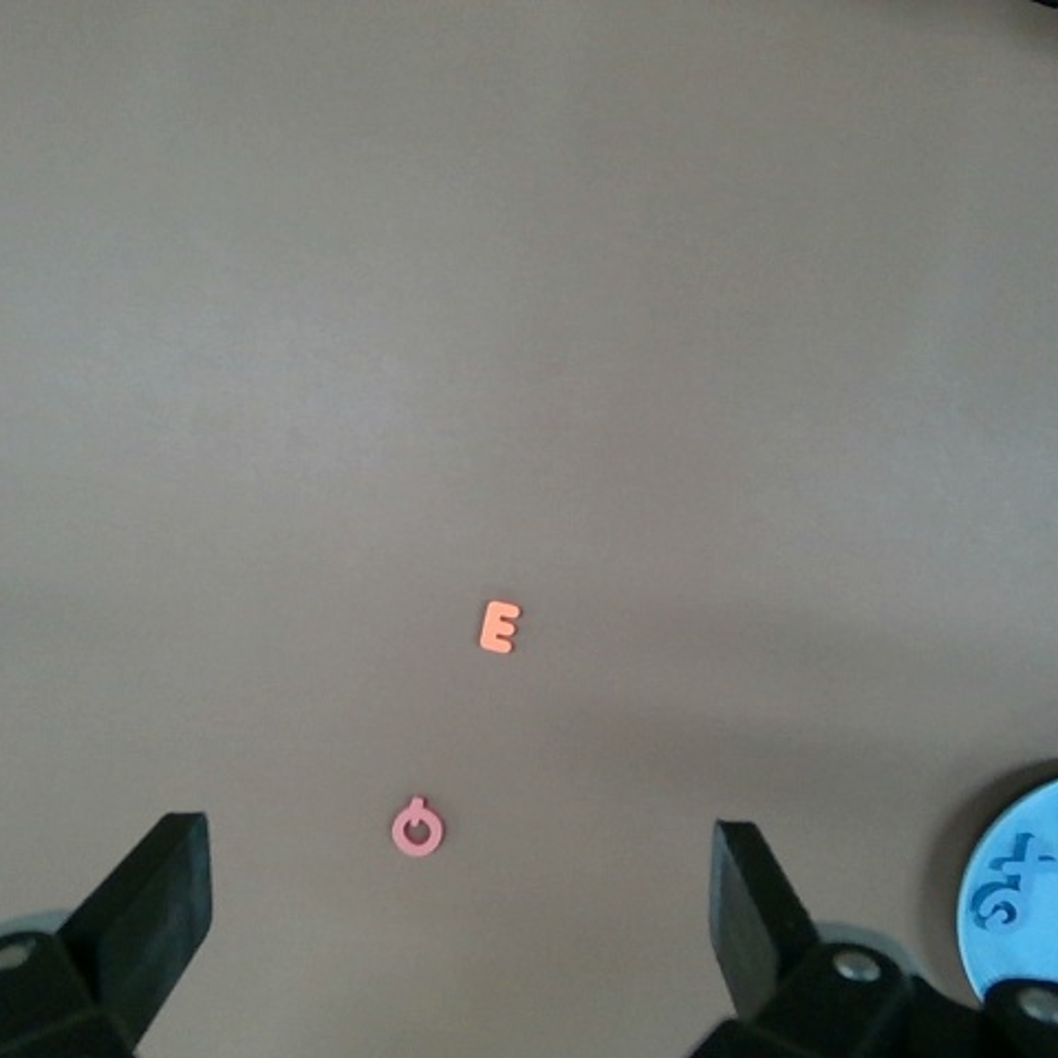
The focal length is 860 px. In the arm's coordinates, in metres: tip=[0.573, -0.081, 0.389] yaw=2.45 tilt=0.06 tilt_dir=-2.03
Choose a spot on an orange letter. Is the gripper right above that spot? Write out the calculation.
Orange letter: at (497, 633)
Going straight down, the gripper lands at: (510, 618)
Error right in the picture: about -0.009 m
Error up in the picture: about -0.009 m
Picture right, in the arm's axes = (cos(yaw), sin(yaw)) = (cos(2.45), sin(2.45)) = (-0.770, 0.638)
Picture up, in the arm's axes = (-sin(yaw), cos(yaw)) = (-0.638, -0.770)
Move = error right * picture right + error up * picture up = -0.009 * (-0.770, 0.638) + (-0.009) * (-0.638, -0.770) = (0.013, 0.001) m
Goal = tip + move = (0.573, -0.081) + (0.013, 0.001) = (0.586, -0.080) m
Length of the move = sqrt(0.013^2 + 0.001^2) = 0.013 m
Lined up (within 0.02 m)? 0.013 < 0.02, so yes
